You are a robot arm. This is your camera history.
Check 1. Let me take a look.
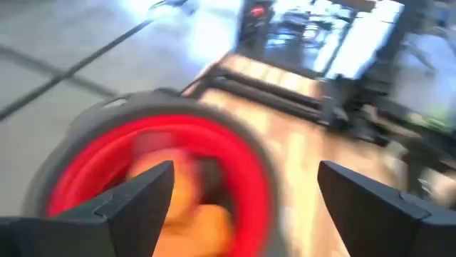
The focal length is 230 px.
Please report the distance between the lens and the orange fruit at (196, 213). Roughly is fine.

22 cm.

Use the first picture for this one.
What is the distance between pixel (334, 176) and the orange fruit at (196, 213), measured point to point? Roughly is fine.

16 cm.

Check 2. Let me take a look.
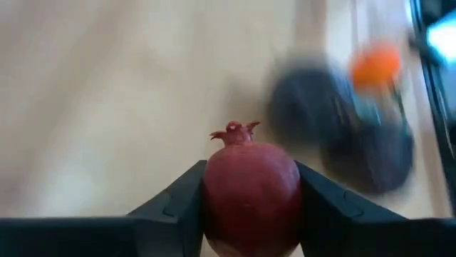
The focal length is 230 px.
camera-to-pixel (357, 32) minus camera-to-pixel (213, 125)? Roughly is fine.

10 cm.

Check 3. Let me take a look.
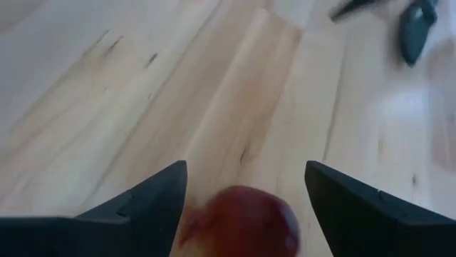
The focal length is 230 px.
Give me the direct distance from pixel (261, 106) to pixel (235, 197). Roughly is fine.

7 cm.

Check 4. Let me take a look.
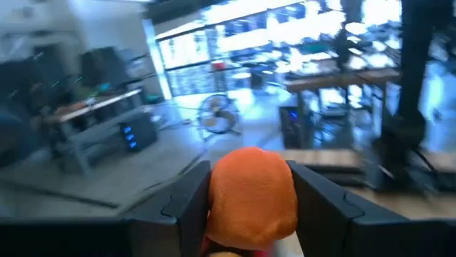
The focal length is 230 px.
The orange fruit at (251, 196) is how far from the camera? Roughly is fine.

8 cm.

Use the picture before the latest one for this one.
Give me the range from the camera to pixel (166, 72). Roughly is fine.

16 cm.

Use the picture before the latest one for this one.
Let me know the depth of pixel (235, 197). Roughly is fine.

13 cm.

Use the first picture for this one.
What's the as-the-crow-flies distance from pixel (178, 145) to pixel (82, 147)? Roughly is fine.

9 cm.

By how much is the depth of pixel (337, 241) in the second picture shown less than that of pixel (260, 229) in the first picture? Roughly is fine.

13 cm.

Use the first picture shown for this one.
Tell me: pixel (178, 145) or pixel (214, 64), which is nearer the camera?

Pixel (178, 145).

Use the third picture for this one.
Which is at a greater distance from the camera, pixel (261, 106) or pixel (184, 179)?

Pixel (261, 106).

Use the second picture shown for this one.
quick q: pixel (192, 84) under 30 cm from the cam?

Yes.

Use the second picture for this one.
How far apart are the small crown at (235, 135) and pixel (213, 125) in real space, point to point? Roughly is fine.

8 cm.

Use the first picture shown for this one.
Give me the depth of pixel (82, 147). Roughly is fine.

20 cm.

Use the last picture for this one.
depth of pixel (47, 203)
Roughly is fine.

261 cm.

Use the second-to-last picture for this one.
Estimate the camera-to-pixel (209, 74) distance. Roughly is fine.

17 cm.

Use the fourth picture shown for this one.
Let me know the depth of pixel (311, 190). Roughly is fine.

8 cm.

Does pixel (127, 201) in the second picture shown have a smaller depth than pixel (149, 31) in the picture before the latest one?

Yes.

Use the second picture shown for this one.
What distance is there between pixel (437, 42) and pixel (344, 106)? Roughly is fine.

27 cm.

